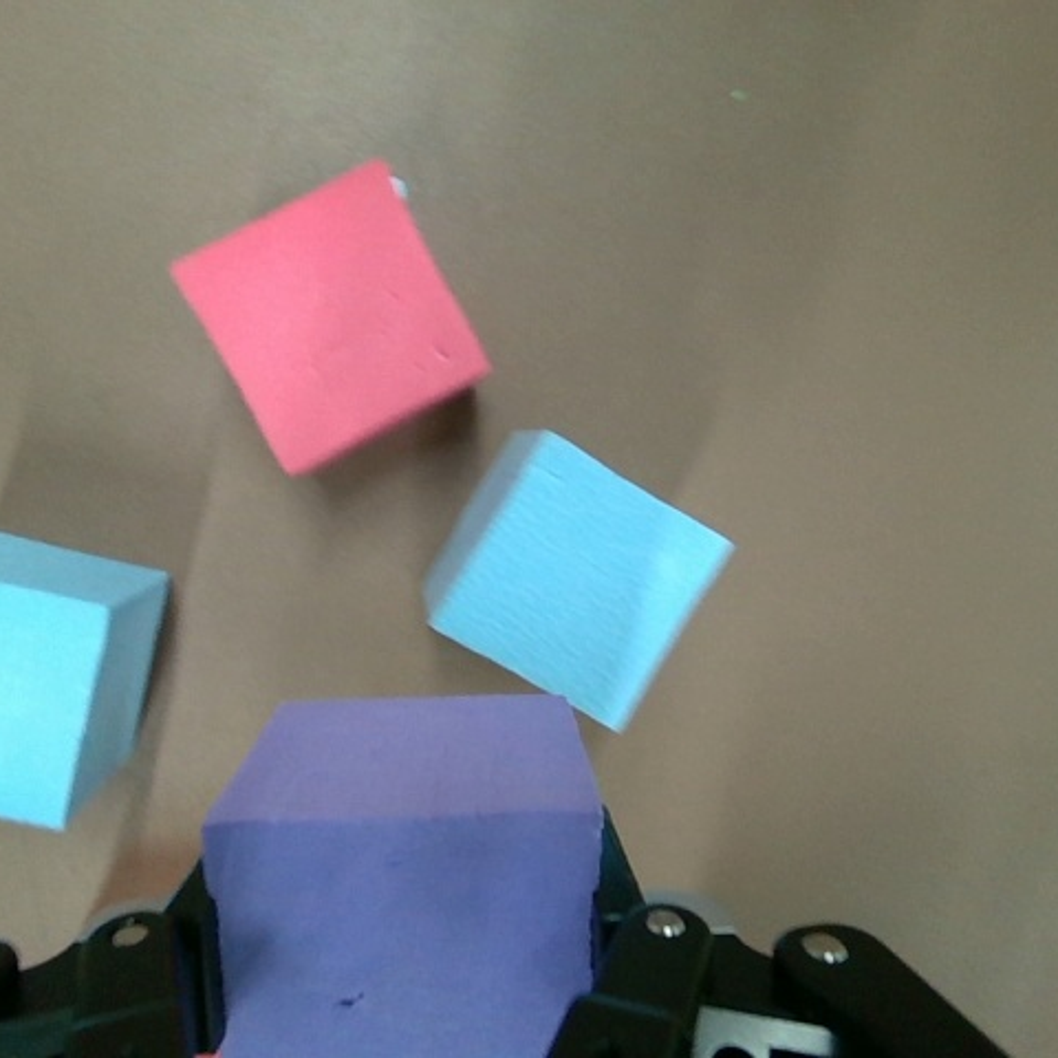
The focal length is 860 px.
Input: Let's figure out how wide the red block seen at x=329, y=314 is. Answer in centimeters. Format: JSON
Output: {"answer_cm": 5.8}
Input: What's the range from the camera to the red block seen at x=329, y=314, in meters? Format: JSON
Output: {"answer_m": 0.215}
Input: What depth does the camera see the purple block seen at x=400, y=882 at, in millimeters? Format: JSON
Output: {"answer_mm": 124}
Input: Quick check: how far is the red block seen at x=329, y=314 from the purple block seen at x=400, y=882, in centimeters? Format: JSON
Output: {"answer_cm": 14.2}
